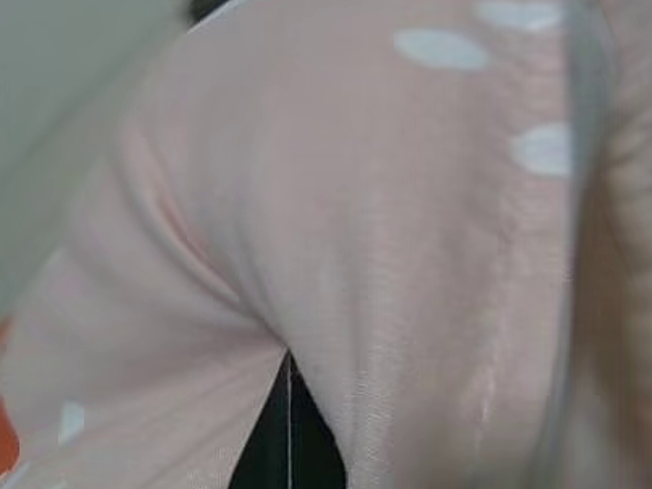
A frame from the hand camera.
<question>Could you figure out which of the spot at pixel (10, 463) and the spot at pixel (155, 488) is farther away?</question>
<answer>spot at pixel (10, 463)</answer>
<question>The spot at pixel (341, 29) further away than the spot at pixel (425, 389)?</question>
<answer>yes</answer>
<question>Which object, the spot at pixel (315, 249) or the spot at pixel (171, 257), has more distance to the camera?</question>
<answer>spot at pixel (171, 257)</answer>
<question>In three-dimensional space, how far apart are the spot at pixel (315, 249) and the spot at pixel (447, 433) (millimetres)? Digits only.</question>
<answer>26</answer>
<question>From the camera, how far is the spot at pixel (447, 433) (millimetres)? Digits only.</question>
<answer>64</answer>
